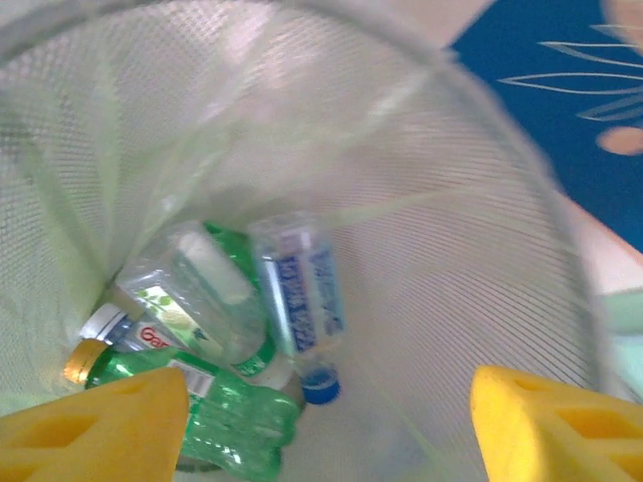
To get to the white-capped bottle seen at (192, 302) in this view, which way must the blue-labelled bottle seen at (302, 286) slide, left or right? left
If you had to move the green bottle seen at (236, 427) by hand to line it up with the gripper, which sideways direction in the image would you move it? right
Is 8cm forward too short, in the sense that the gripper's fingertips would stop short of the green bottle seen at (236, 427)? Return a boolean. True
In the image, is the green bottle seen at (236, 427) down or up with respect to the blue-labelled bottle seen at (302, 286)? down
